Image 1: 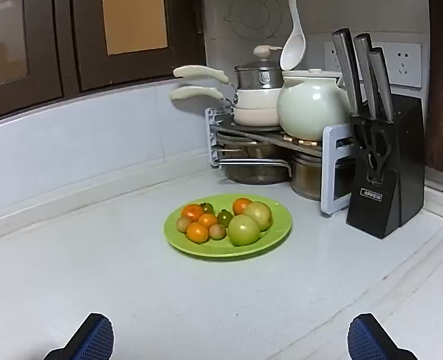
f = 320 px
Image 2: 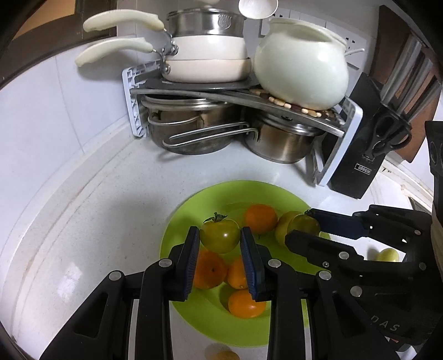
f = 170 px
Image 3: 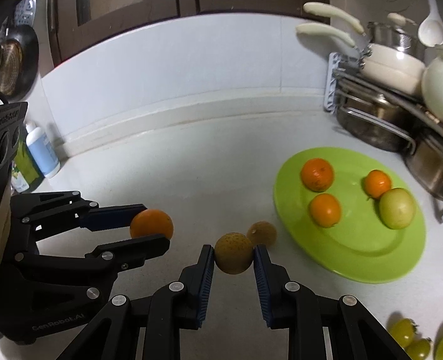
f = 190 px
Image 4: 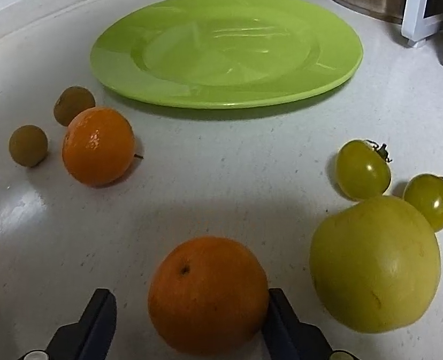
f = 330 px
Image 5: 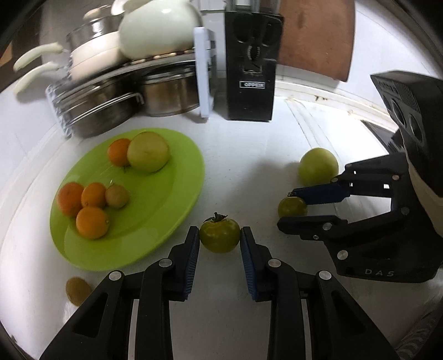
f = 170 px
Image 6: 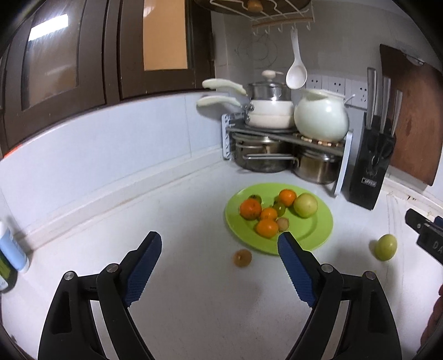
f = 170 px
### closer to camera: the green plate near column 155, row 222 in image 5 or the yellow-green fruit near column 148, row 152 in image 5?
The green plate

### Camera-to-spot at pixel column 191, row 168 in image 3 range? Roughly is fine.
295mm

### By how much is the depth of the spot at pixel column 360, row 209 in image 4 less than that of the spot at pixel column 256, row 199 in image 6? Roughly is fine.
238mm

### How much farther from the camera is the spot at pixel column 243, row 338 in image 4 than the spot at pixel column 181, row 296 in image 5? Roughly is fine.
34mm

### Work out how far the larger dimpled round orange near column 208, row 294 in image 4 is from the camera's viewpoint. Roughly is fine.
94mm

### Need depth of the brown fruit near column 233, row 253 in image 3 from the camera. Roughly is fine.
104mm

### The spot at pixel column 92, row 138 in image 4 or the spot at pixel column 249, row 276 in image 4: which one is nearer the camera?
The spot at pixel column 249, row 276 in image 4

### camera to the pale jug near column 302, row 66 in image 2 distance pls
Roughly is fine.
153mm

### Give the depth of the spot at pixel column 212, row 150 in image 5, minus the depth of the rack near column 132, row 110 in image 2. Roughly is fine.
-55mm

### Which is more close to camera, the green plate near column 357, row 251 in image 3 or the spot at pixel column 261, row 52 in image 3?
The green plate near column 357, row 251 in image 3

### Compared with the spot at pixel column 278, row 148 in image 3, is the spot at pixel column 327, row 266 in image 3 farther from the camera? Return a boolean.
False

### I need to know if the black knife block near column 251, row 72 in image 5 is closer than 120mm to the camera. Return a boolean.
False

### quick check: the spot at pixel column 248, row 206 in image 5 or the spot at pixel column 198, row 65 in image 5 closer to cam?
The spot at pixel column 248, row 206 in image 5

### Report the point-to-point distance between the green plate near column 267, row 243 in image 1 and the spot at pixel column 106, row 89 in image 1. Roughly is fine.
568mm

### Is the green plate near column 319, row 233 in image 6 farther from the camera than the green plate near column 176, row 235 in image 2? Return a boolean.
True

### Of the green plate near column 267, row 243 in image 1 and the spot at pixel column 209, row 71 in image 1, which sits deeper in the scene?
The spot at pixel column 209, row 71 in image 1

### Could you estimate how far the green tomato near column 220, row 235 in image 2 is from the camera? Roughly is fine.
113mm

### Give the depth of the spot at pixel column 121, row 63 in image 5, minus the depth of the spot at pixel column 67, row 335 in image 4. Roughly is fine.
150mm

